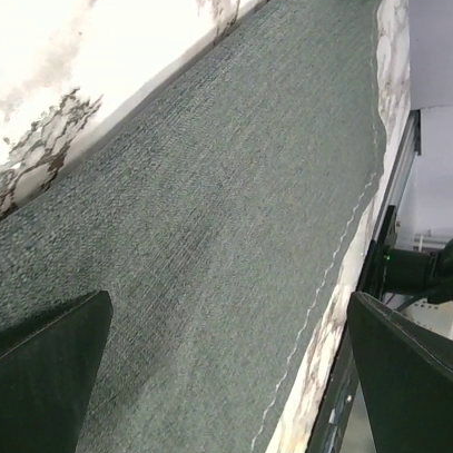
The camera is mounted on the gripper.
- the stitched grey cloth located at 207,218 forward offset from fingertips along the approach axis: 62 mm.
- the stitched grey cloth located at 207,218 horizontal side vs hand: Left.
